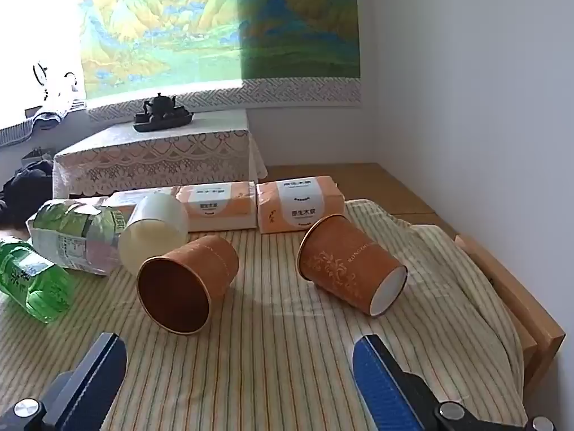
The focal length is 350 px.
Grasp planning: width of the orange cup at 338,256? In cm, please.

Approx. 6.0cm.

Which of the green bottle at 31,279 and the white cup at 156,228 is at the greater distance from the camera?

The white cup.

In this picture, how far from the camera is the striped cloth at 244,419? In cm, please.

Approx. 21.8cm.

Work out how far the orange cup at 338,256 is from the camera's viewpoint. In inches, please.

Approx. 11.7in.

